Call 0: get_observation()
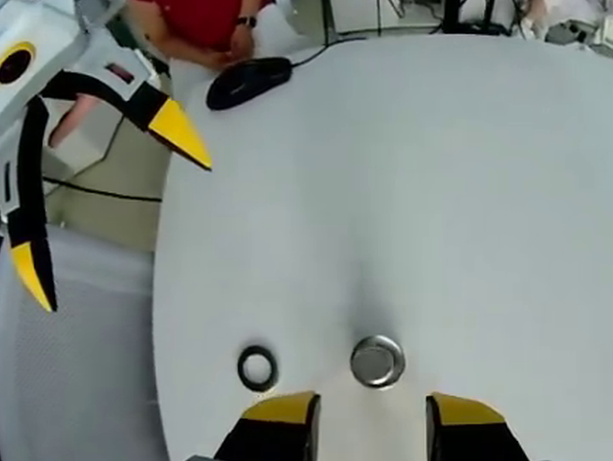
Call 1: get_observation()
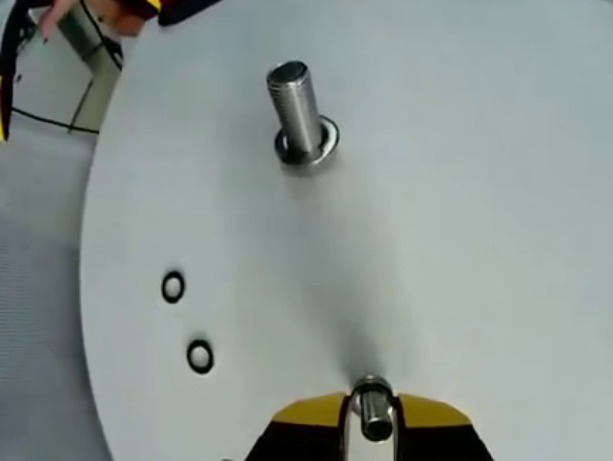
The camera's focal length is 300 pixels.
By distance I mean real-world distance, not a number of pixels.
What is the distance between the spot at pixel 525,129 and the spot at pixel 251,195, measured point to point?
roughly 0.191 m
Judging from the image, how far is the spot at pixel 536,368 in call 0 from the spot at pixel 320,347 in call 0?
roughly 0.164 m
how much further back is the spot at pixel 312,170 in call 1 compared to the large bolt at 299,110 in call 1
roughly 0.044 m
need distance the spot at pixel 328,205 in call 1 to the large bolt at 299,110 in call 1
roughly 0.056 m
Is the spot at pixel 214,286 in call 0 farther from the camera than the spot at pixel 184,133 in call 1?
yep
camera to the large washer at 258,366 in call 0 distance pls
roughly 0.212 m
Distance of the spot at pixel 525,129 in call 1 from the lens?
roughly 0.162 m
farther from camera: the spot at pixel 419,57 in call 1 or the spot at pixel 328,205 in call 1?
the spot at pixel 419,57 in call 1
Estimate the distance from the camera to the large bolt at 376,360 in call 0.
roughly 0.132 m
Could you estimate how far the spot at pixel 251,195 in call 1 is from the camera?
roughly 0.177 m
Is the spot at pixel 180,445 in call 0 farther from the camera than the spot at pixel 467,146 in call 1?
yep
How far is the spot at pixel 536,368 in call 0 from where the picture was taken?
roughly 0.153 m
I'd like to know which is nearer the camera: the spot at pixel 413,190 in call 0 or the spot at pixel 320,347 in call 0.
the spot at pixel 320,347 in call 0
